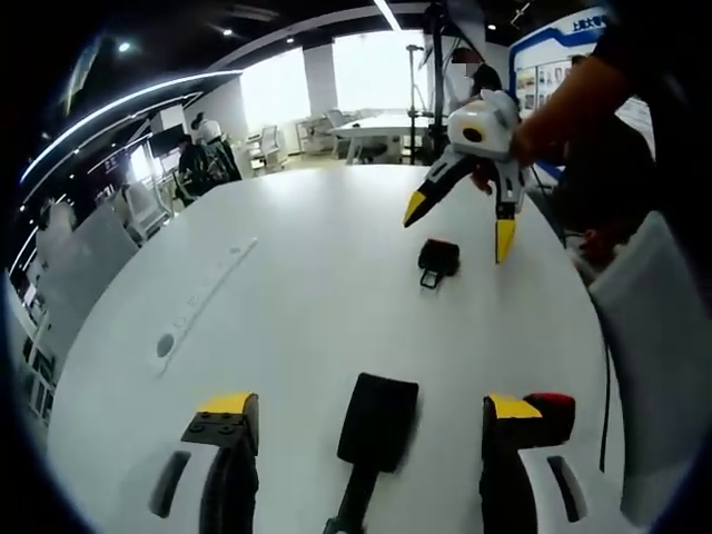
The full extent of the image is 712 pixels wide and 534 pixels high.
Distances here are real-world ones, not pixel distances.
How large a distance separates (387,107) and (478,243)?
440.2cm

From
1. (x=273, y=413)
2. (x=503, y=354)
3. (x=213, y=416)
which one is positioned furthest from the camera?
(x=503, y=354)

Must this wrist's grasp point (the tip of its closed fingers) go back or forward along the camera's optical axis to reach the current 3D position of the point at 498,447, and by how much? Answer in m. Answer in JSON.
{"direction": "back", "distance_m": 0.058}

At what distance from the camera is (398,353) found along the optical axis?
0.219 m

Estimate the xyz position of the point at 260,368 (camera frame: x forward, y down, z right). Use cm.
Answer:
(21.4, 8.7, -10.9)

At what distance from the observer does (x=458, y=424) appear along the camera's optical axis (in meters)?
0.163

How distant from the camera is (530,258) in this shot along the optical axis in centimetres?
30.1

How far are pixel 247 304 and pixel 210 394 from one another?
0.422 ft

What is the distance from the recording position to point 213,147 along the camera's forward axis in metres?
1.954

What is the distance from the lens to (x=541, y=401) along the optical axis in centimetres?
14.1

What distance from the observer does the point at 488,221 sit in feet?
1.244

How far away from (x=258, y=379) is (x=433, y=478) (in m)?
0.185

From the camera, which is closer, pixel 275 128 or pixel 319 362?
pixel 319 362

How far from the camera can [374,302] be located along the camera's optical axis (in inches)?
10.59

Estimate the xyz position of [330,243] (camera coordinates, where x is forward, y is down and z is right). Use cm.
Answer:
(36.1, -6.4, -5.7)

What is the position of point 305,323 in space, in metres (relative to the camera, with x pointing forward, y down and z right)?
(0.253, 0.043, -0.069)

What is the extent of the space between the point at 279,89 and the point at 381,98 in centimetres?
198.1

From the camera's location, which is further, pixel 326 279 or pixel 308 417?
pixel 326 279

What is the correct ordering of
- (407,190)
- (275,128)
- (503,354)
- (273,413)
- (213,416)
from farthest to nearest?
(275,128) > (407,190) > (503,354) > (273,413) > (213,416)

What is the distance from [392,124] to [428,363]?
230.7 centimetres

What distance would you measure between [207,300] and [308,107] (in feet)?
15.418

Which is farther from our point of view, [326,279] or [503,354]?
[326,279]

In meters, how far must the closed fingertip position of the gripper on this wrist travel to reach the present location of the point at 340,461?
0.093

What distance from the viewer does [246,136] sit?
12.114 feet

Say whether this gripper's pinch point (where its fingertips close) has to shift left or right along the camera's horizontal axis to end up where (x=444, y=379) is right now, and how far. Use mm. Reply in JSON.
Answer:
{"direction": "right", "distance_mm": 66}

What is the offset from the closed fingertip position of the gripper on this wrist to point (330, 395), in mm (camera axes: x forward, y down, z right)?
(78, 41, -36)

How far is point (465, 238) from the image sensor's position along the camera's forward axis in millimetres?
344
